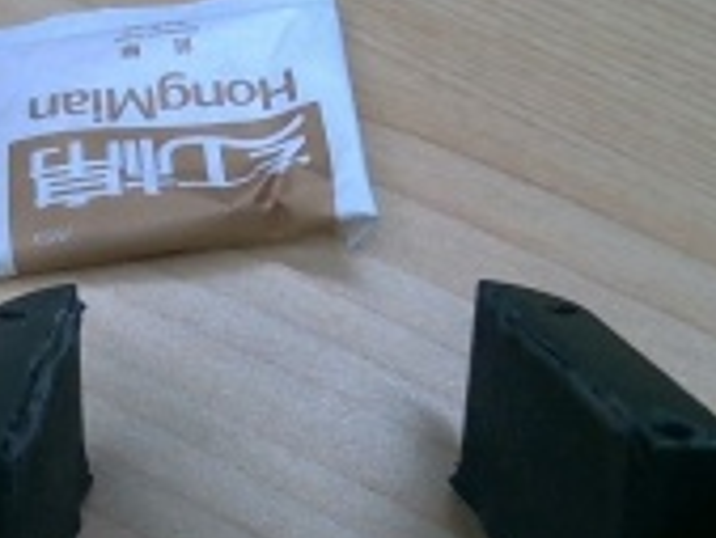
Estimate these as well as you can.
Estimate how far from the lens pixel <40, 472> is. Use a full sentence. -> The distance from the camera to pixel <40, 472> is 7.0 centimeters.
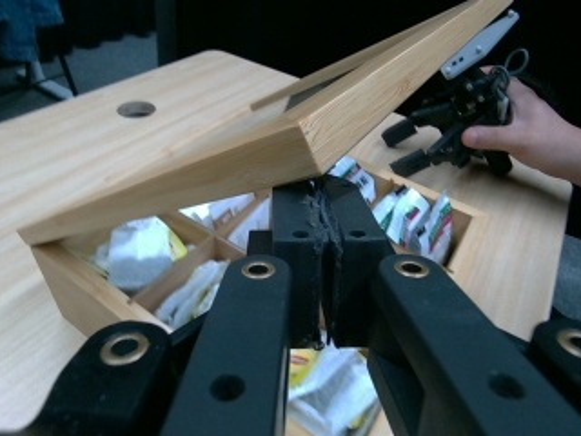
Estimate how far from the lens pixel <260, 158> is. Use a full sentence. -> The distance from the camera to pixel <260, 158> is 9.9 centimeters.
